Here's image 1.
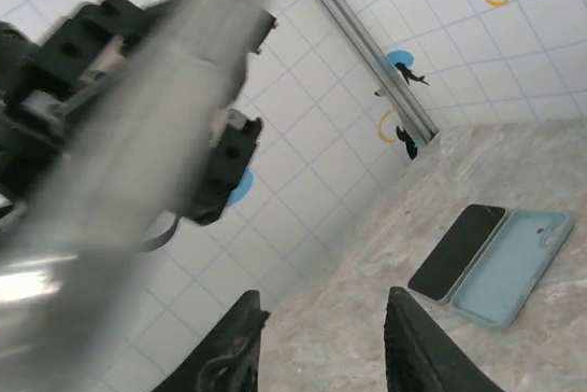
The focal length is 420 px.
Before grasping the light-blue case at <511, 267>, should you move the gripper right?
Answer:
Yep.
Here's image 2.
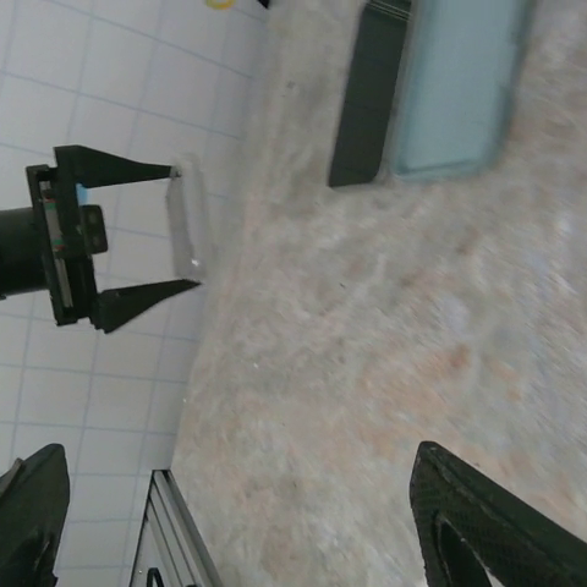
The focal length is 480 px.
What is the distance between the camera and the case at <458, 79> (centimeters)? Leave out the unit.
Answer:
27.3
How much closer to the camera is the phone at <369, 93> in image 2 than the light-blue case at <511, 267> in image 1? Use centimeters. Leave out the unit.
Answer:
10.6
